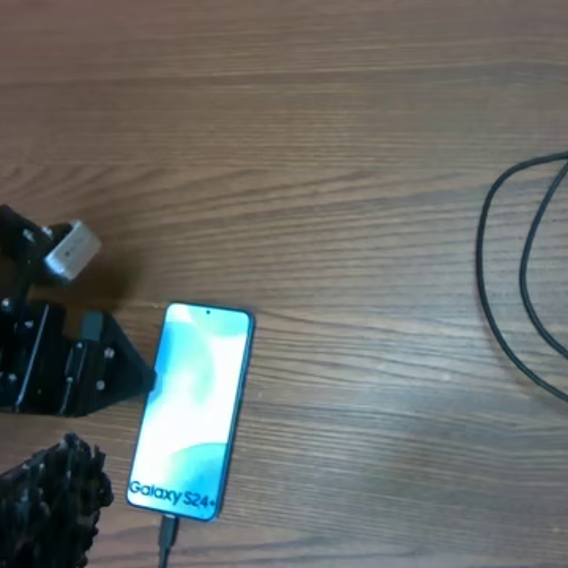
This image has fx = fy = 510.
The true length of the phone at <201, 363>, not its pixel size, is 158 millimetres.
